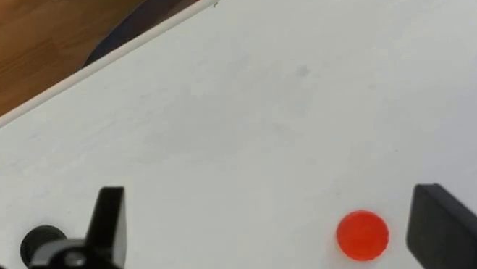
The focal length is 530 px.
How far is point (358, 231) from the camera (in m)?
0.34
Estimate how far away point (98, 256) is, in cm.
11.8
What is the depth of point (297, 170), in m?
0.34
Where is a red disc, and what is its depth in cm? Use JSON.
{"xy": [362, 234], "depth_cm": 34.1}
